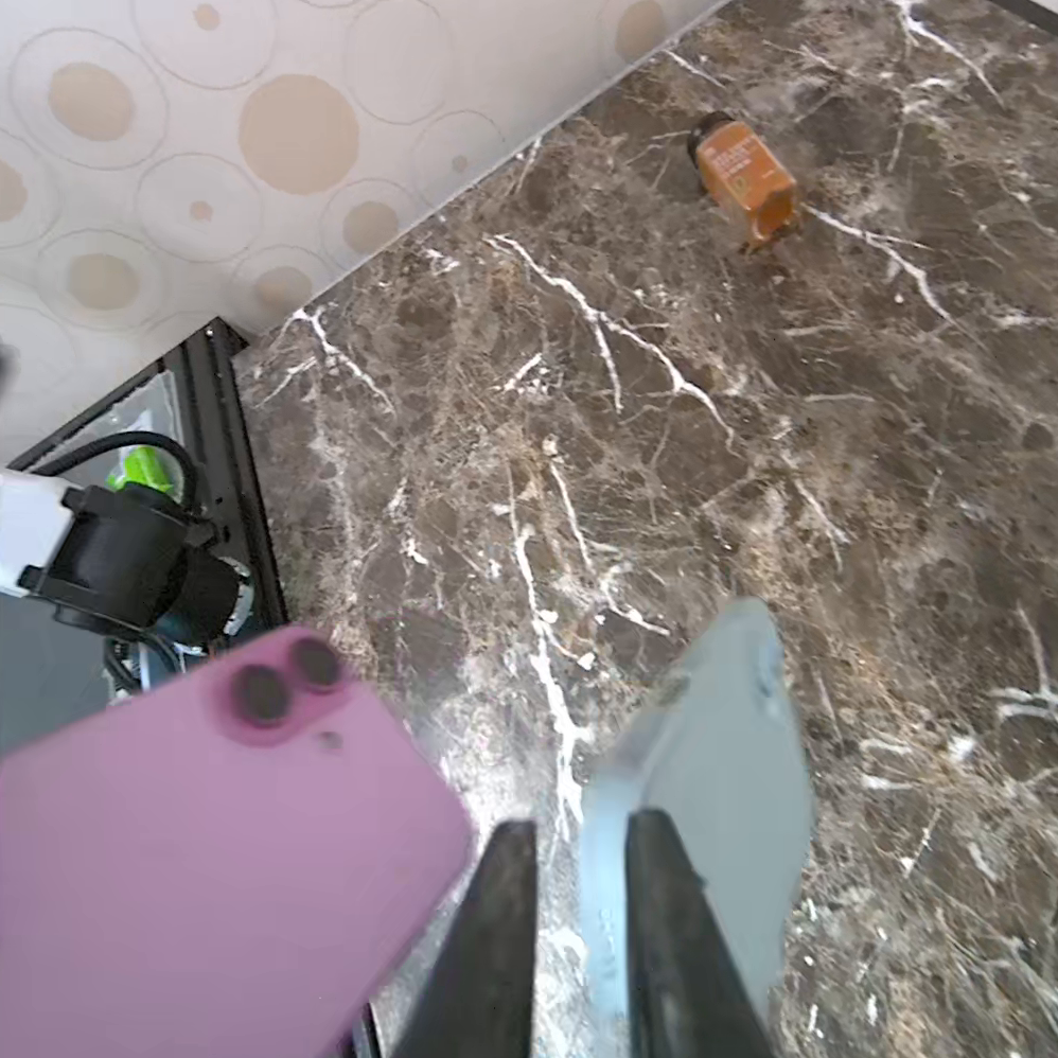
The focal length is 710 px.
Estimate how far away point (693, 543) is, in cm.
45.0
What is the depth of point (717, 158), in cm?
53.2
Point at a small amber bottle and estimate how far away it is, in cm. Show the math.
Position in the image: (746, 179)
Edges: (705, 116), (781, 229)
Size in the image = √((781 − 705)² + (229 − 116)²) = 136 px
True size ≈ 10.7 cm
Distance = focal length × true size / size in the image = 710 × 10.7 / 136 = 55.9 cm
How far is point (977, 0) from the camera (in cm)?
57.3
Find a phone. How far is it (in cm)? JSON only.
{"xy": [174, 979], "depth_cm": 11.6}
